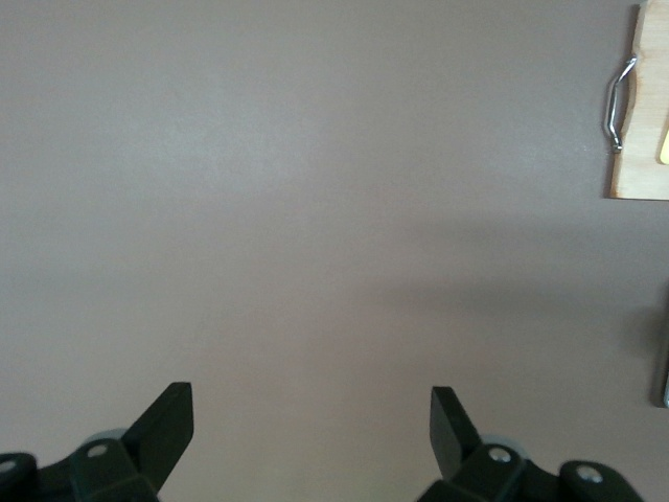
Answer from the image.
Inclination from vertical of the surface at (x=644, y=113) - 88°
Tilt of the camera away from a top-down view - 10°
